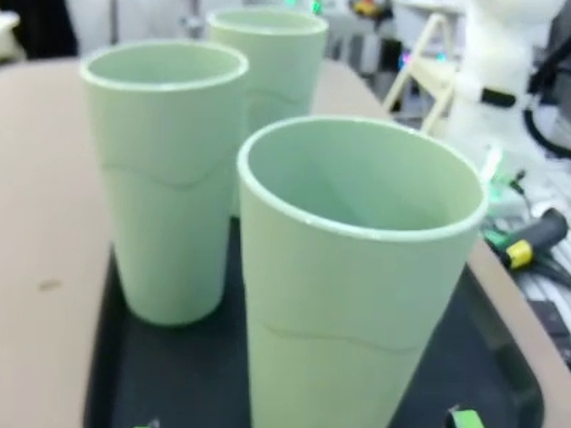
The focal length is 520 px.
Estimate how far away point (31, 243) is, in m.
0.385
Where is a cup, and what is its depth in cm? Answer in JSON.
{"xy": [363, 211], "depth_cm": 21.7}
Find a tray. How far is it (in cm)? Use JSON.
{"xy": [178, 376], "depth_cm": 29.3}
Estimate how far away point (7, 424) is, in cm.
25.5
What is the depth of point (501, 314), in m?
0.326
